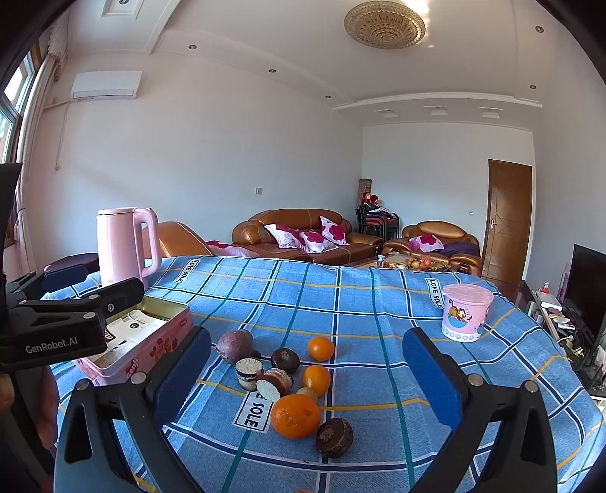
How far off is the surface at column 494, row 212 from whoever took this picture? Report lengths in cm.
Close to 295.3 cm.
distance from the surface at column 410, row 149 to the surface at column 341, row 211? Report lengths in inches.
Close to 73.5 in.
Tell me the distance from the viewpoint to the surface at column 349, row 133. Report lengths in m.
The camera is 4.055 m from the surface at column 349, row 133.
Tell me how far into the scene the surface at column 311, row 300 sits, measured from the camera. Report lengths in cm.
Its depth is about 47.6 cm.
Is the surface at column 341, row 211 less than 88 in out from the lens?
no
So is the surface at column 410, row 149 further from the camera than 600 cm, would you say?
no
